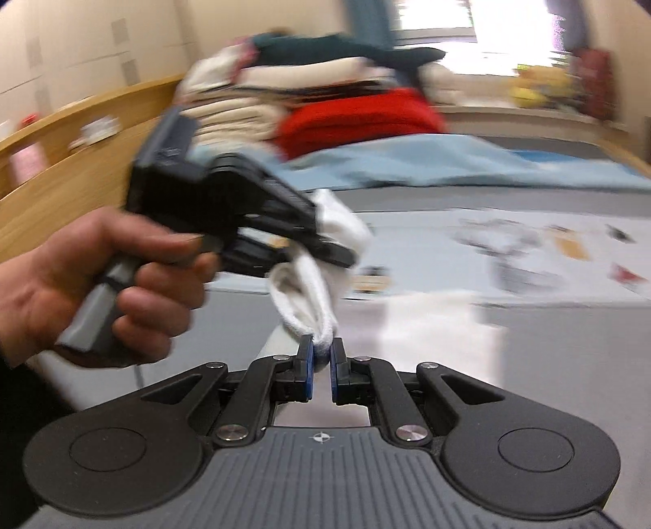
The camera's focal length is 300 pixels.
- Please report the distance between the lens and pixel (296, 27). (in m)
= 1.166
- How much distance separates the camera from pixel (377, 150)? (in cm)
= 88.2
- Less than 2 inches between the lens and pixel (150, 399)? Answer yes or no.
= No
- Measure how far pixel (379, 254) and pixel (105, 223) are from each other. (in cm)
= 51.7
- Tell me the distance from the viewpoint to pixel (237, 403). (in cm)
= 6.8
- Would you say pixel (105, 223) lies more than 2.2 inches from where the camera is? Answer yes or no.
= Yes
